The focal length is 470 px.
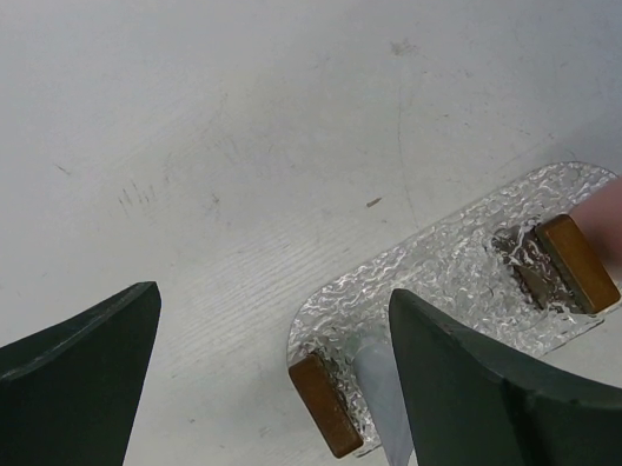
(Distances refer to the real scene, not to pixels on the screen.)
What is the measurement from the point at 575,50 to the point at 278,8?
0.24 metres

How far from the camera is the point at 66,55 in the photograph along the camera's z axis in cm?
39.0

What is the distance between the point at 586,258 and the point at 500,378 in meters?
0.23

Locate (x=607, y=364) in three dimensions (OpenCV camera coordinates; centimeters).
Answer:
(21.7, 9.6, 34.4)

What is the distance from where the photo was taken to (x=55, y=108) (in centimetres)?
38.4

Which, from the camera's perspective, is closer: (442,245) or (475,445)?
(475,445)

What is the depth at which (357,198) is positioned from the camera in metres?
0.37

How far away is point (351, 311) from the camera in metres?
0.35

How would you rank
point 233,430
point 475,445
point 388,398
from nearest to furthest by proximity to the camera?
point 475,445
point 388,398
point 233,430

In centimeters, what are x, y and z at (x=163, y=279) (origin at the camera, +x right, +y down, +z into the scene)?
(-11.7, 3.7, 36.1)

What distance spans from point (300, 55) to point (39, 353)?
346 mm

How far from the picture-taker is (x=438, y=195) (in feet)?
1.20

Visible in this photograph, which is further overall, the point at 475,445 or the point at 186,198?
the point at 186,198

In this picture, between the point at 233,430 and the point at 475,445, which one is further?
the point at 233,430

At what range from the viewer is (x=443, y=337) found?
100mm

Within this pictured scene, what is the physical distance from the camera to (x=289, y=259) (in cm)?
36.1

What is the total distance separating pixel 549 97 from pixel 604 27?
7.3cm

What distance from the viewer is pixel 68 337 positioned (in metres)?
0.09

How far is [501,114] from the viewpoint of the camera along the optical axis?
14.67 inches

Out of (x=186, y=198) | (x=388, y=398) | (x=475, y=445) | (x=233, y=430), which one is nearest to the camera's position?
(x=475, y=445)

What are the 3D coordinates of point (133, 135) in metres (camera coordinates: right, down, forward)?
(-0.147, -0.081, 0.378)

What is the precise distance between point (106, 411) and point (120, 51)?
1.192 feet

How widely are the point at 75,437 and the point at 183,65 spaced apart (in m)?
0.35
